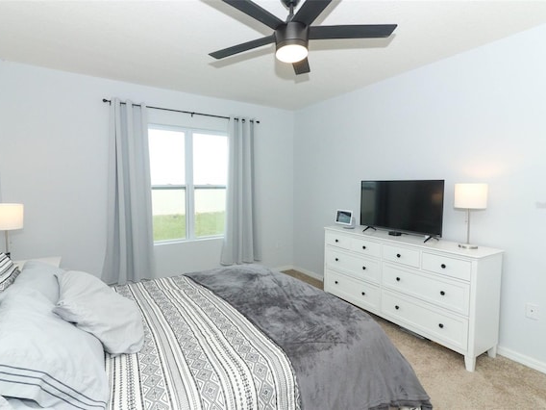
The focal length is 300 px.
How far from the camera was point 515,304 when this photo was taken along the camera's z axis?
2534mm

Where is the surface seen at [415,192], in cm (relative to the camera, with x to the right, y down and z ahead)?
(138, -12, 296)

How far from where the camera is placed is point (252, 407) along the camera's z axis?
121 cm

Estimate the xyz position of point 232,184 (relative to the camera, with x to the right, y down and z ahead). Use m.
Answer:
(-0.58, -0.29, 4.21)

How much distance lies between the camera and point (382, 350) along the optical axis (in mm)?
1654

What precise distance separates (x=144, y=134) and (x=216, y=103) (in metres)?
1.12

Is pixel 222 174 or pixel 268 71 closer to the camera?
pixel 268 71

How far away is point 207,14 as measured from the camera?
2.10 meters

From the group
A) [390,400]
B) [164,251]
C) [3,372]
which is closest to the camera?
[3,372]

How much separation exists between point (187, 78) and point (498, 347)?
3957 mm

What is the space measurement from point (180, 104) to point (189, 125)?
11.2 inches

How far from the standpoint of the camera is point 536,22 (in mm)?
2299

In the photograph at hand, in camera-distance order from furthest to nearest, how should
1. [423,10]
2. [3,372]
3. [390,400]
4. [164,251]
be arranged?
[164,251] → [423,10] → [390,400] → [3,372]

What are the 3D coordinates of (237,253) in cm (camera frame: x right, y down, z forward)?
(-51, 70, 432)

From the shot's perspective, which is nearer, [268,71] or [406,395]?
[406,395]

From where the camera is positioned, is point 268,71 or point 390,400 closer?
point 390,400

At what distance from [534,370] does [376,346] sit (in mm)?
1740

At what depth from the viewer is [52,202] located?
3143 millimetres

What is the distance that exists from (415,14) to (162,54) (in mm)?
2089

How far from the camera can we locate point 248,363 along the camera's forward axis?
133cm

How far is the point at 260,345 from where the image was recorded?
1.47 meters

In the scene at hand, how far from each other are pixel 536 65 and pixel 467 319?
2.01 meters

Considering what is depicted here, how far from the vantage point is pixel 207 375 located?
1248 millimetres
